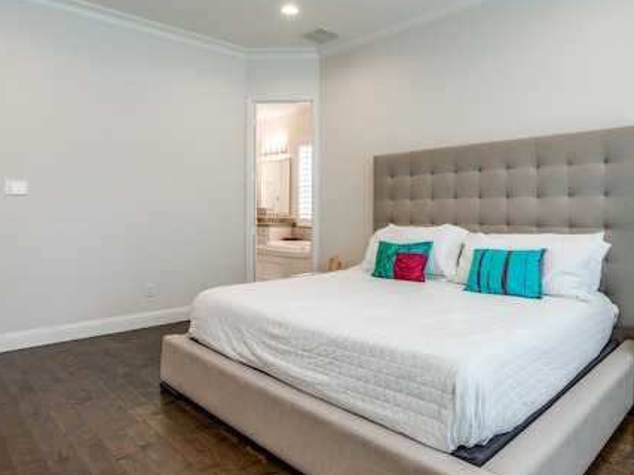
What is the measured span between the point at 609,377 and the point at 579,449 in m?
0.55

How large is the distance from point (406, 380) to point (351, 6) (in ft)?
10.3

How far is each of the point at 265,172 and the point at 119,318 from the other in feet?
13.2

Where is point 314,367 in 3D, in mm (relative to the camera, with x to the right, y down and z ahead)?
(-15, 540, 1951)

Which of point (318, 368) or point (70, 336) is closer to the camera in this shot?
point (318, 368)

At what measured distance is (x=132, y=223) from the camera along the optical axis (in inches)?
160

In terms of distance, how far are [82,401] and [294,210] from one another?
15.6 ft

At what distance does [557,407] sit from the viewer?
6.11 ft

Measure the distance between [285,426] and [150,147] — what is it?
3066 mm

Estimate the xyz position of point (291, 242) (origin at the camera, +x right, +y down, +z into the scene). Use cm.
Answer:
(-37, 6, 663)

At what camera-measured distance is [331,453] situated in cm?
176

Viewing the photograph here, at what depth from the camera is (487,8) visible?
3.40m

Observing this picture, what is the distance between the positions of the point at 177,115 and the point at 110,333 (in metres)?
2.09

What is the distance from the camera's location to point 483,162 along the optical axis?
134 inches

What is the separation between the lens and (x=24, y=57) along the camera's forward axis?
338 cm

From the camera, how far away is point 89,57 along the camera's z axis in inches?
146

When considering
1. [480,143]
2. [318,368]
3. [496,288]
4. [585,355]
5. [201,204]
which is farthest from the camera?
[201,204]

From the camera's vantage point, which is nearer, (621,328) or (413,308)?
(413,308)

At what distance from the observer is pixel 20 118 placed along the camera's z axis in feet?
11.1

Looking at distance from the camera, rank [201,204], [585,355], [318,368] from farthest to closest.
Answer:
[201,204] → [585,355] → [318,368]

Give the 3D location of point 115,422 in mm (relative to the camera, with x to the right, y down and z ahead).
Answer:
(-1047, 950, 2389)

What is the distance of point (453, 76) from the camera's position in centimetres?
363

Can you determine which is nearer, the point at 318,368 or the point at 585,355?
the point at 318,368
